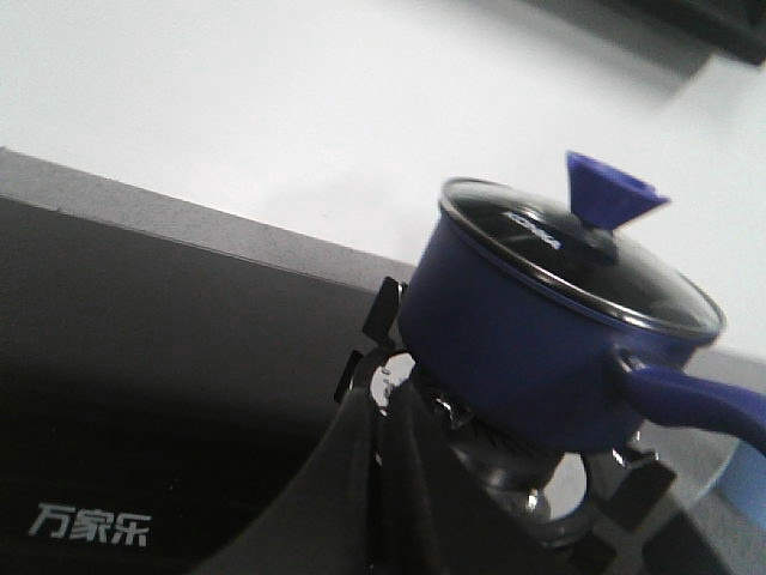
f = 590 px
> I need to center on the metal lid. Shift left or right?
right
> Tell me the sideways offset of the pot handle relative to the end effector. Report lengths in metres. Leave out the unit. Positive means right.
0.118
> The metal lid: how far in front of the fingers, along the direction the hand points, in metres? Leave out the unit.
0.172
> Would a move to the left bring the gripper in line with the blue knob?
Nope.
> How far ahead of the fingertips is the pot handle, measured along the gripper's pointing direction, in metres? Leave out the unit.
0.106
